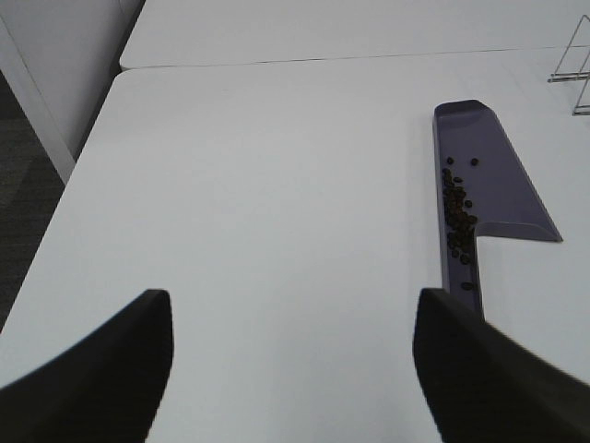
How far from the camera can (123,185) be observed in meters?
0.52

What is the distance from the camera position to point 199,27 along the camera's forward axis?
75.1 cm

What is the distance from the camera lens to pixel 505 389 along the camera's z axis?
0.08 m

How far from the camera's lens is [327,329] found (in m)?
0.39

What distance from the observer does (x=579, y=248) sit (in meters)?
0.44

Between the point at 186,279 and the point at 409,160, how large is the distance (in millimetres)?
283

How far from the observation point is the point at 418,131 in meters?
0.56

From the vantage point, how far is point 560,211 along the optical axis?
1.552 ft

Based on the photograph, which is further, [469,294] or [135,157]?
[135,157]

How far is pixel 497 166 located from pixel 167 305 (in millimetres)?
485

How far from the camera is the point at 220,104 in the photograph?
2.005 feet

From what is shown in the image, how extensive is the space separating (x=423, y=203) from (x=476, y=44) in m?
0.34

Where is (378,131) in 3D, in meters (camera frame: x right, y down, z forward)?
(0.105, -0.086, 0.563)

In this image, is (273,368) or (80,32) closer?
(273,368)

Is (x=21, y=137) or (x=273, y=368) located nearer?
(x=273, y=368)

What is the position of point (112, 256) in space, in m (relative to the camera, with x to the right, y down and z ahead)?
(-0.179, 0.054, 0.455)

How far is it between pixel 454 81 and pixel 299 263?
361 millimetres

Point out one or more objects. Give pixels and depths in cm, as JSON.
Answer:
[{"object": "white wall panel", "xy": [64, 55], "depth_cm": 59.0}]
